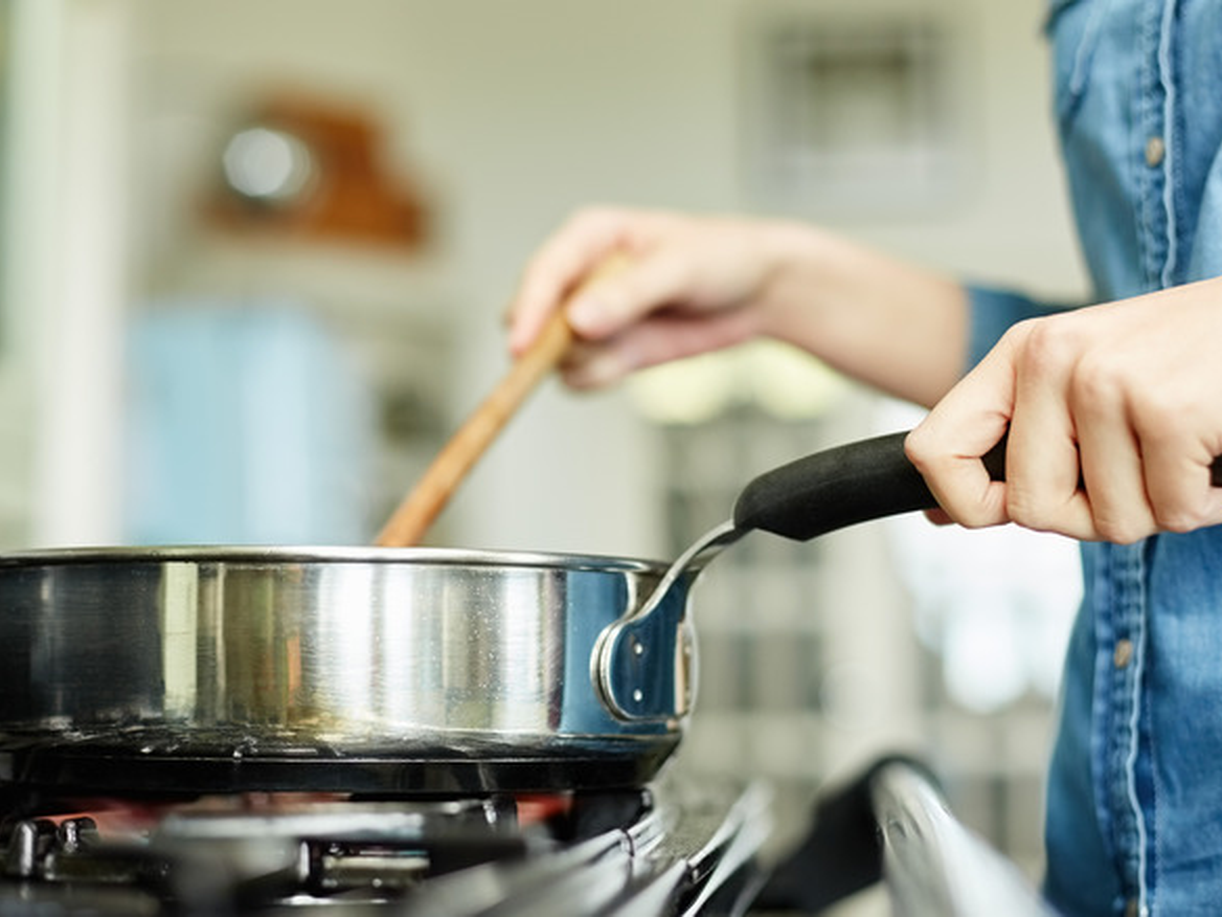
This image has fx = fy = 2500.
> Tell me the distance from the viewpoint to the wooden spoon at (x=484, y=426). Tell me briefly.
The estimated depth of the wooden spoon at (x=484, y=426) from the camera is 965 millimetres.
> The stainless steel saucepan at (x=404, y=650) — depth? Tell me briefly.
The stainless steel saucepan at (x=404, y=650) appears at a camera distance of 725 millimetres.
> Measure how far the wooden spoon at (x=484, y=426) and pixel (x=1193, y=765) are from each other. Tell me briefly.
As the crow flies, the wooden spoon at (x=484, y=426) to pixel (x=1193, y=765) is 304 millimetres.
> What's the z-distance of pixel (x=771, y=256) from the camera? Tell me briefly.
The depth of pixel (x=771, y=256) is 1012 millimetres.
